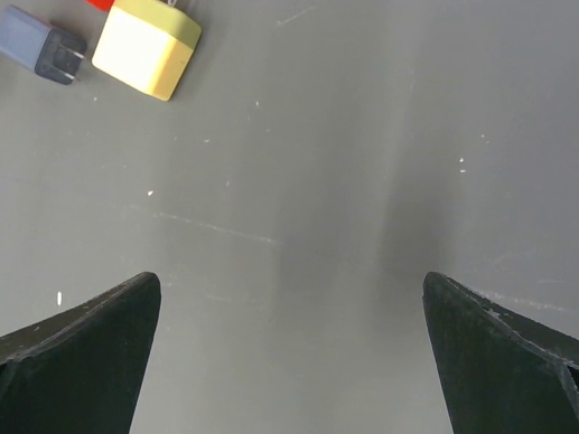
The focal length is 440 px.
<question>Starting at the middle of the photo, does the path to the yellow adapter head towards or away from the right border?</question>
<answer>away from</answer>
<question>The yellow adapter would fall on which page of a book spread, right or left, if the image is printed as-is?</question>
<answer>left</answer>
